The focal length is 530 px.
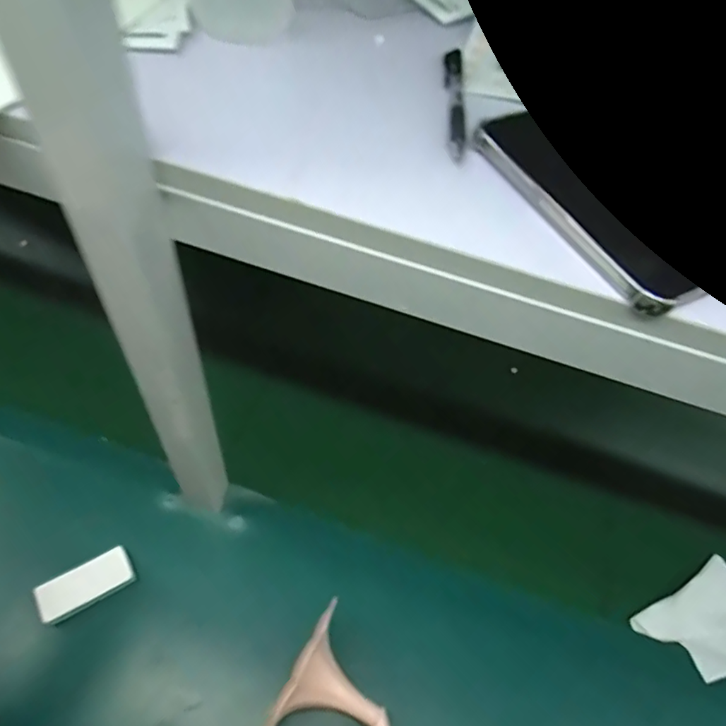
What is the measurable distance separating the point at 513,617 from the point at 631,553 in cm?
17.0

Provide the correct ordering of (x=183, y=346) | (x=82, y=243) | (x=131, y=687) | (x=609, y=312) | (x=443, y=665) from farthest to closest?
(x=443, y=665), (x=131, y=687), (x=183, y=346), (x=82, y=243), (x=609, y=312)

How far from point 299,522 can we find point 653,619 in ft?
1.448

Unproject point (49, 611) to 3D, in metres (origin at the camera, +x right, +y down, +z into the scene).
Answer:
(-0.321, 0.255, 0.545)

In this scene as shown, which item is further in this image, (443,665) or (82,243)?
(443,665)

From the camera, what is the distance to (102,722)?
1.816ft

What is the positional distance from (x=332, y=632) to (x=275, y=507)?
168 millimetres

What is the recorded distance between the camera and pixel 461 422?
0.741 metres

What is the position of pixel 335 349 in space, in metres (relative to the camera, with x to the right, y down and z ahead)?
(-0.036, -0.018, 0.679)

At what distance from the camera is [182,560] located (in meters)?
0.630

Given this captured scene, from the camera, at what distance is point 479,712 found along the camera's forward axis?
2.013 feet

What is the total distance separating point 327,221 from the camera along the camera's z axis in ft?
0.960

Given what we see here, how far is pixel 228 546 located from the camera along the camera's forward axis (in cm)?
64.2

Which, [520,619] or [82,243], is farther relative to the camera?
[520,619]

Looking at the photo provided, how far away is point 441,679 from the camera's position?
2.105 feet

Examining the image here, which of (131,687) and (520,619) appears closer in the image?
(131,687)

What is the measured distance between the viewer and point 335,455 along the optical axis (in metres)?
0.709

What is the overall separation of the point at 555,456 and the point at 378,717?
403mm

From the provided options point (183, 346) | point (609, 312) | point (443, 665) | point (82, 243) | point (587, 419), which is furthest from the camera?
point (587, 419)

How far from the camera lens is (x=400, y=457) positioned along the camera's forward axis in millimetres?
730

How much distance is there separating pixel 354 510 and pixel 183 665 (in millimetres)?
263

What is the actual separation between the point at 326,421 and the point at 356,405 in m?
0.047

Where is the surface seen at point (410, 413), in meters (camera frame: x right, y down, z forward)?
(0.066, 0.070, 0.734)
